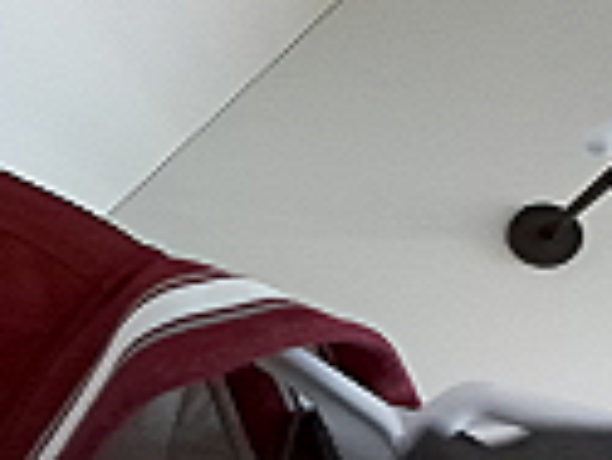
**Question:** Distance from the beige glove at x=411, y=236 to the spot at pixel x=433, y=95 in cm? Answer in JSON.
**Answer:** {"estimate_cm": null}

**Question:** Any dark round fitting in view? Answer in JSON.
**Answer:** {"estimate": true}

